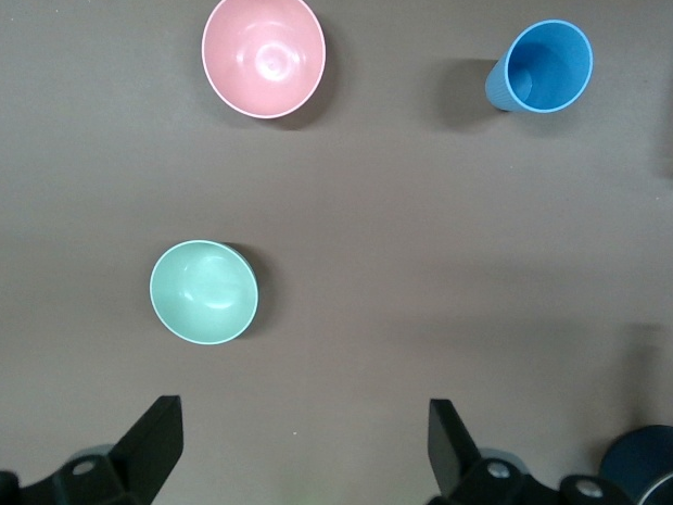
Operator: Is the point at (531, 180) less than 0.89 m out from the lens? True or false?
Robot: True
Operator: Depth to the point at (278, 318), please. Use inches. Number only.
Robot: 22.8
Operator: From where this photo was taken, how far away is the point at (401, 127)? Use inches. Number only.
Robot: 20.5
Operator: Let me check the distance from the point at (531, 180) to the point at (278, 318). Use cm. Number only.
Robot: 37.6
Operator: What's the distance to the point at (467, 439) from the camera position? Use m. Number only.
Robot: 0.119
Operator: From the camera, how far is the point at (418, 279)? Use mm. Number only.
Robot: 558
